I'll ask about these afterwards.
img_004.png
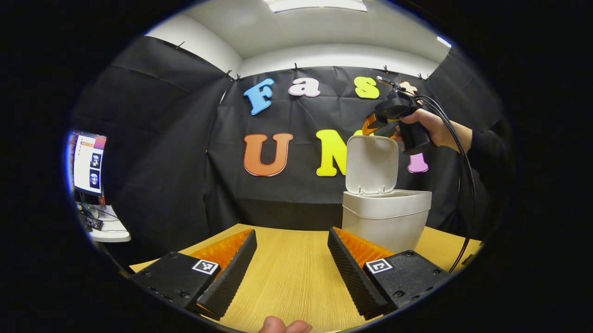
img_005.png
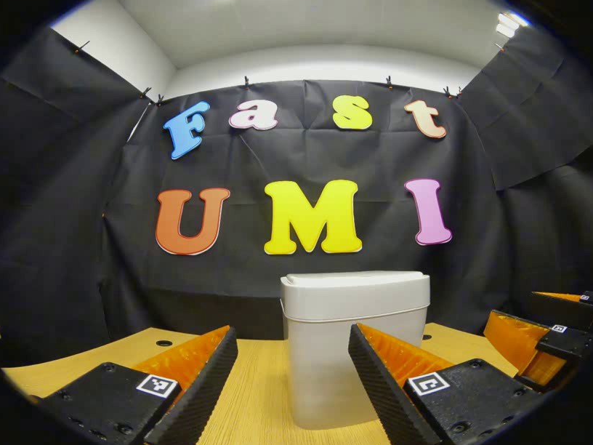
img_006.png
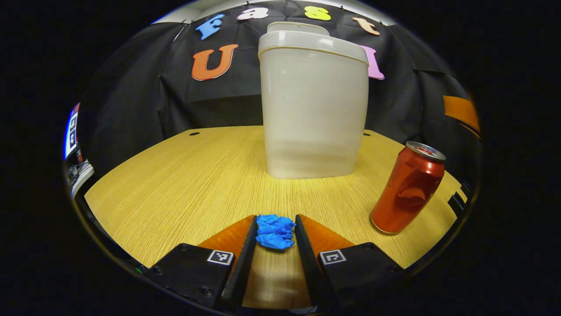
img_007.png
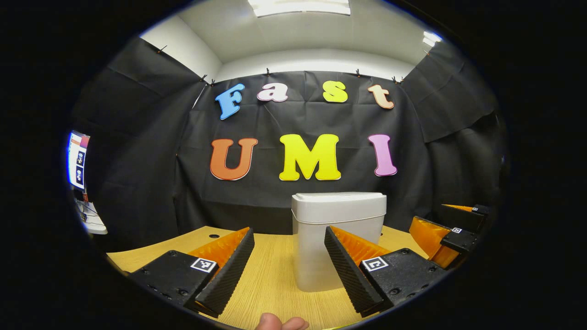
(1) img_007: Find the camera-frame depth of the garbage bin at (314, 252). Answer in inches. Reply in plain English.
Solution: Measured from the camera, the garbage bin at (314, 252) is 9.0 inches away.
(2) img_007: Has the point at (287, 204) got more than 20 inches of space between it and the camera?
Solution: yes
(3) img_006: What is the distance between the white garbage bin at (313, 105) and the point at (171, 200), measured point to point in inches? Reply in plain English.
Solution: The actual distance between the white garbage bin at (313, 105) and the point at (171, 200) is close to 11.1 inches.
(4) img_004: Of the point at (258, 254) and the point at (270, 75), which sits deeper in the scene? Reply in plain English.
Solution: Ranking the point at (258, 254) and the point at (270, 75) by depth, the farther comes out as the point at (270, 75).
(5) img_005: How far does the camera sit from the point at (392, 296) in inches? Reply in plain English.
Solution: The camera sees the point at (392, 296) at a depth of 8.7 inches.
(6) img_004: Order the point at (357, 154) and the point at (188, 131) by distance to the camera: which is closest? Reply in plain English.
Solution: Comparing the point at (357, 154) with the point at (188, 131), the nearer to the camera is the point at (357, 154).
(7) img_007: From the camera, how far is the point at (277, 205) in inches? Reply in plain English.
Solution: The estimated depth of the point at (277, 205) from the camera is 29.5 inches.
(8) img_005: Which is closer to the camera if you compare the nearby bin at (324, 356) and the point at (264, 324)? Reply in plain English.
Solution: Of the point at (264, 324) and the nearby bin at (324, 356), the one nearer the lens is the nearby bin at (324, 356).
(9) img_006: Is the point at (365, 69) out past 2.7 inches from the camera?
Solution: yes
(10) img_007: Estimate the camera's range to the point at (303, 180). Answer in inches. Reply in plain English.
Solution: Looking through the camera, the point at (303, 180) is about 31.3 inches away.
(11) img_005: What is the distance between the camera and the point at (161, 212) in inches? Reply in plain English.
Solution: The range from the camera to the point at (161, 212) is 31.9 inches.
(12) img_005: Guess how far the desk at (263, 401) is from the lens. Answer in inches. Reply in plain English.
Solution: The desk at (263, 401) appears at a camera distance of 12.0 inches.
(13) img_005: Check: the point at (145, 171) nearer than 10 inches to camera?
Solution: no
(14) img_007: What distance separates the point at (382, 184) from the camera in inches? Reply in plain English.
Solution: The point at (382, 184) appears at a camera distance of 29.4 inches.
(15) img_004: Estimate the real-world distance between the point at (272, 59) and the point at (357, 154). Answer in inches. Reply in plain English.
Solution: The direct distance between the point at (272, 59) and the point at (357, 154) works out to 57.5 inches.
